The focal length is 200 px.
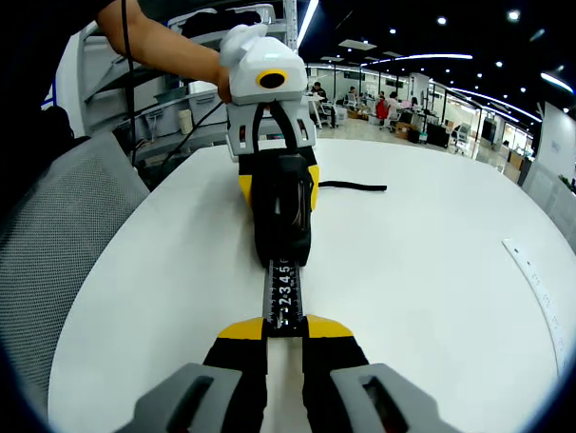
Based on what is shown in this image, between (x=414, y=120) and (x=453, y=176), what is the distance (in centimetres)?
471.2

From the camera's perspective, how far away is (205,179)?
0.335 metres

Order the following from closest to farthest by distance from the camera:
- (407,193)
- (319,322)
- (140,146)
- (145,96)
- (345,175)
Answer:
(319,322) < (407,193) < (345,175) < (140,146) < (145,96)

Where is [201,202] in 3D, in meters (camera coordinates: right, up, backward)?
(-0.124, 0.021, -0.270)

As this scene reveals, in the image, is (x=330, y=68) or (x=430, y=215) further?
(x=330, y=68)

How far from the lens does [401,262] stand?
170 millimetres

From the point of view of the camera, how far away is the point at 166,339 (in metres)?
0.112

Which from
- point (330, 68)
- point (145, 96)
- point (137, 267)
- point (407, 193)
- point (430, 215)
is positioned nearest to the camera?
point (137, 267)

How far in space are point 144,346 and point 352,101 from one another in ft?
21.088

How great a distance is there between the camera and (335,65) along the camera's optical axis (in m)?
4.795

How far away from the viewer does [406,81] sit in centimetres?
430.0

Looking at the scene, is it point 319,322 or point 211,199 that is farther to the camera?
point 211,199

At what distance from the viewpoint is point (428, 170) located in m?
0.366

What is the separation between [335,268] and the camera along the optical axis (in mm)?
170

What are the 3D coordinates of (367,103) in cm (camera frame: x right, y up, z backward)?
(231.3, 333.1, -488.8)

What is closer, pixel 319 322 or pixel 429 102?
pixel 319 322

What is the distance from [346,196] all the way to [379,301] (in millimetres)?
162

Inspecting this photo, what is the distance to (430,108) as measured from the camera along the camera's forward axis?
397.0cm

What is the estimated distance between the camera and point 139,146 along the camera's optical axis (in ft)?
3.416

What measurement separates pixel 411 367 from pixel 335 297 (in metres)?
0.085

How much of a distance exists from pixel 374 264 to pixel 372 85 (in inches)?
262.03

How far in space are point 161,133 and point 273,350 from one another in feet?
4.725

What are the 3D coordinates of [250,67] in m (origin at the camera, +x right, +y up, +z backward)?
(-0.031, 0.125, -0.132)
